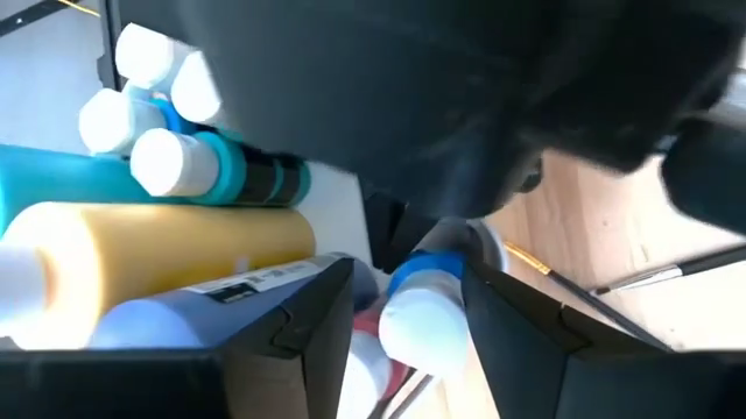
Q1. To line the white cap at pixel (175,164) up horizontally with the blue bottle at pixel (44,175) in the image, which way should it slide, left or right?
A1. left

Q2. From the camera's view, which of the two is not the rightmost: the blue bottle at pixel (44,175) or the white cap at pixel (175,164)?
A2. the blue bottle

